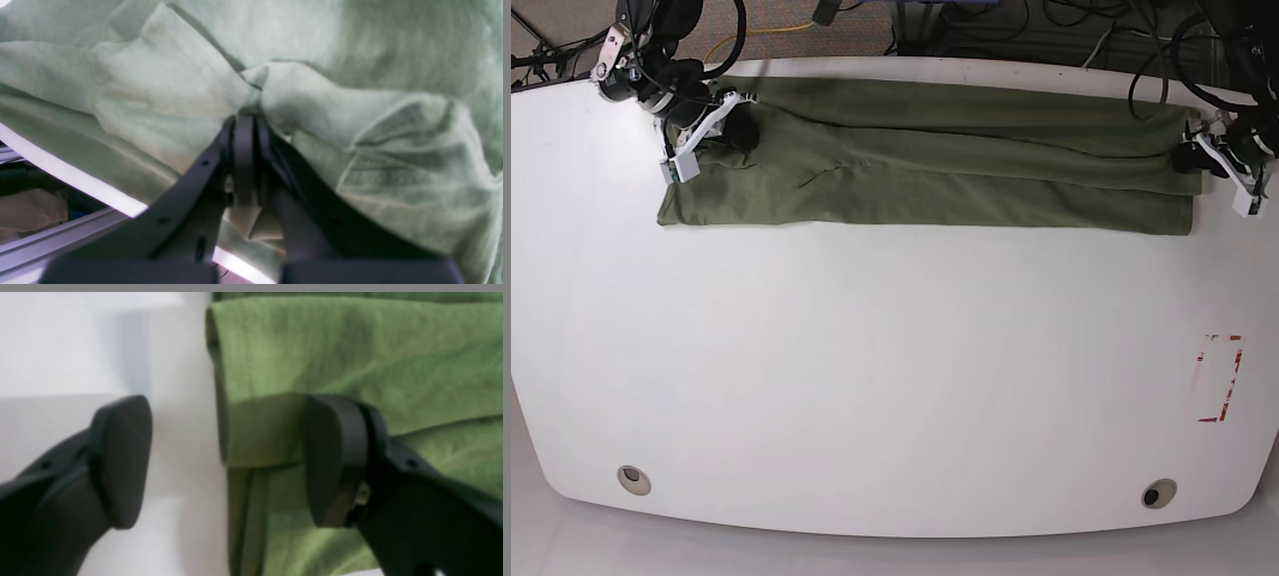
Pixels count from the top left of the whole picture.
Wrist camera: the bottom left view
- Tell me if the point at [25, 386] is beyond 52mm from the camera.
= Yes
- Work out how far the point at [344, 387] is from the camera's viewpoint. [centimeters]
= 11.4
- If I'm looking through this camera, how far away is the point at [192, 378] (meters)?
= 0.122
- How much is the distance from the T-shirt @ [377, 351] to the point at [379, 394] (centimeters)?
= 1.6
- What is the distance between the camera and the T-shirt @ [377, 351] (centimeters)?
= 11.1
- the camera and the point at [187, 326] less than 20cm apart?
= Yes
